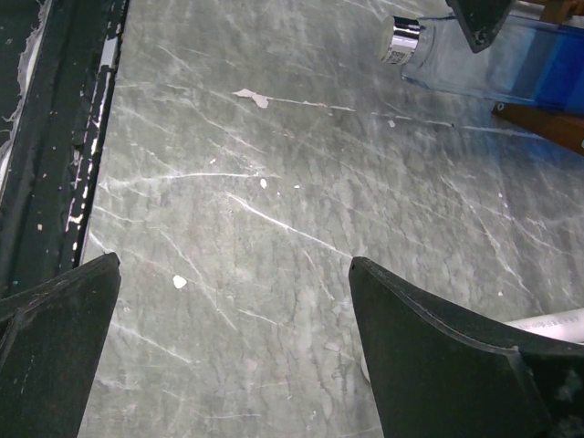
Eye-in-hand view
Question: Which side of the gripper jaws is the bottle on in the image, right or left?
Answer: Right

Question: Is the silver cap @ (400, 27) found to the left or right of the bottle in this wrist-cam image?
Answer: Left

